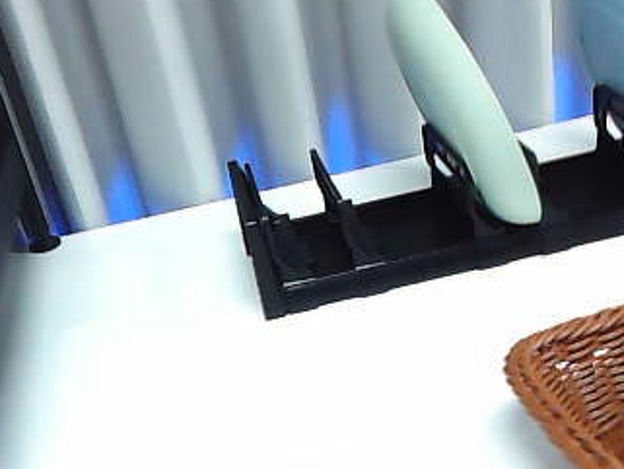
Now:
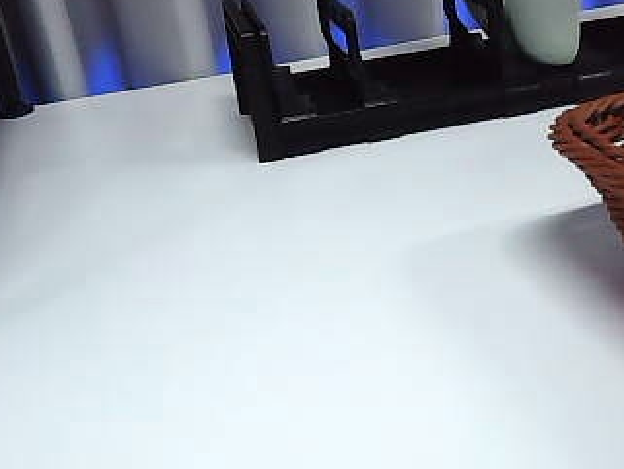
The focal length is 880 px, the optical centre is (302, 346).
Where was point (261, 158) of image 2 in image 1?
[266, 315]
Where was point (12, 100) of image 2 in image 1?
[42, 235]
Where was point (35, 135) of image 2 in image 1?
[64, 273]
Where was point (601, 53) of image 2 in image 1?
[562, 211]
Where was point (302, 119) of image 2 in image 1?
[302, 284]
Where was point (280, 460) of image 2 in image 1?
out of view
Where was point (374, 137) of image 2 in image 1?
[367, 292]
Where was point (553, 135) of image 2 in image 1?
[506, 369]
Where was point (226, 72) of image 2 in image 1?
[232, 192]
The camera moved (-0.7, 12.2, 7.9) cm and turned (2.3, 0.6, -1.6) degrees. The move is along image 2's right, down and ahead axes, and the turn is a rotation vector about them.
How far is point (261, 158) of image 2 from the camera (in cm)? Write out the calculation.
In image 1: (266, 315)
Lens distortion: small
With the camera's turn undone = (266, 315) rotated by (-2.3, -0.6, 1.6) degrees = (257, 349)
Parallax in y = 349 - 158 = 191 px
Pixels from centre = 349 - 346 = 3 px
Depth = (focal length * move down - pixels from centre * move ahead) / parallax = (880 * 12.2 - 3 * 7.9) / 191 = (10736 - 23.7) / 191 = 10712.3 / 191 = 56.1 cm
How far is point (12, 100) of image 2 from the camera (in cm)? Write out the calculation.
In image 1: (42, 235)
Lens distortion: small
With the camera's turn undone = (42, 235) rotated by (-2.3, -0.6, 1.6) degrees = (36, 263)
Parallax in y = 263 - 100 = 163 px
Pixels from centre = 263 - 346 = -83 px
Depth = (focal length * move down - pixels from centre * move ahead) / parallax = (880 * 12.2 - (-83) * 7.9) / 163 = (10736 - (-655.7)) / 163 = 11391.7 / 163 = 69.9 cm
